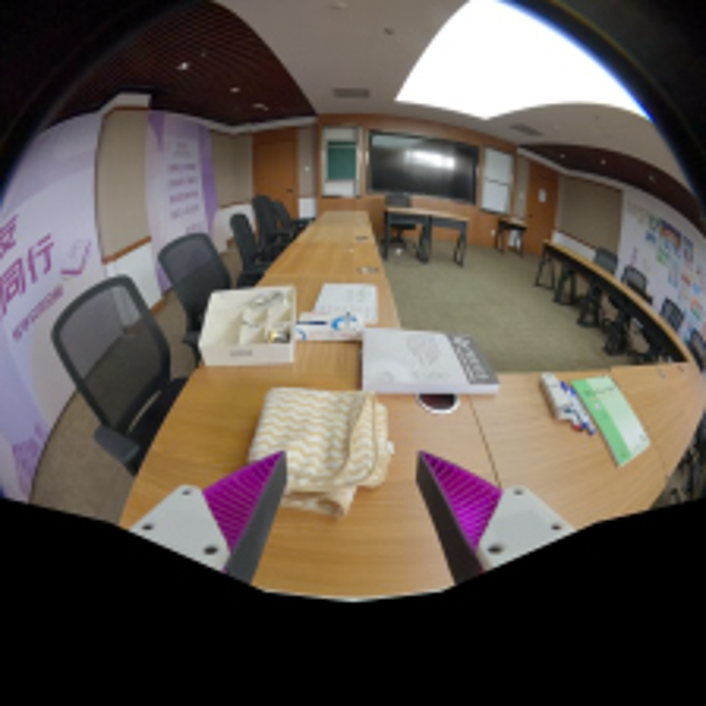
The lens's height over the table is 36.3 centimeters.
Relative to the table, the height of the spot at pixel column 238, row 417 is 0.0 centimeters.
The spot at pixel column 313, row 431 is 6.2 centimeters above the table.
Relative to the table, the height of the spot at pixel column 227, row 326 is 5.0 centimeters.
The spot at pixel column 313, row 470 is 5.5 centimeters above the table.
